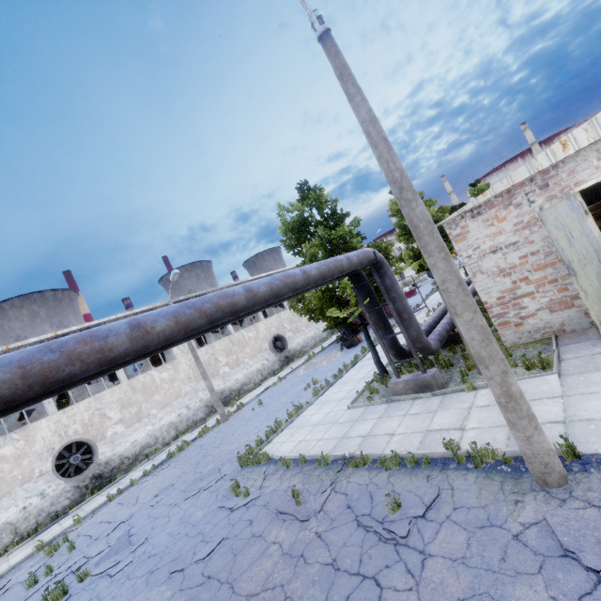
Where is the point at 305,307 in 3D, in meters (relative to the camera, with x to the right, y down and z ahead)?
(0.23, 0.31, 13.37)

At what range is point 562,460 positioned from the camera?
5.26 meters

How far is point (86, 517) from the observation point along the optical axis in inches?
563

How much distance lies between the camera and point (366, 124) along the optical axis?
519 centimetres

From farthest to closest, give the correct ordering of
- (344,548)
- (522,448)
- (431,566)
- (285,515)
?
(285,515)
(344,548)
(522,448)
(431,566)

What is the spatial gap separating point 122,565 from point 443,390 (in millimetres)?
10825

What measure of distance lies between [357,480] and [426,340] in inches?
214

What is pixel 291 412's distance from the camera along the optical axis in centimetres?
1425

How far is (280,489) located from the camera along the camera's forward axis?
28.5 feet

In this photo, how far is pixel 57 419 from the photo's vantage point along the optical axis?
1798 cm

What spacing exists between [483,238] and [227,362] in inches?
878

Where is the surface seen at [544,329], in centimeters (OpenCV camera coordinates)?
(811, 95, 1000)

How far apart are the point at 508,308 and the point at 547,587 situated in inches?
340

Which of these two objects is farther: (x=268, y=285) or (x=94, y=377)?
(x=268, y=285)

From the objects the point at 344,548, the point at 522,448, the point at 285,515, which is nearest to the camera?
the point at 522,448

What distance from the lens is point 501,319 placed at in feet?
35.0

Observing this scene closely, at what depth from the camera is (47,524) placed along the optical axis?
16.2 m

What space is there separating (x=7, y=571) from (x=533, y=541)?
19.2 m

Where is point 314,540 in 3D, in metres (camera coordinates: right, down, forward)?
(0.28, 4.94, 6.19)

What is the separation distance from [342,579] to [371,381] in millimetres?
9165

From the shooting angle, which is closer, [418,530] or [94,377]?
[94,377]

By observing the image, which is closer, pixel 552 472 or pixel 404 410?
pixel 552 472

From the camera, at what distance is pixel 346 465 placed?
8.28m
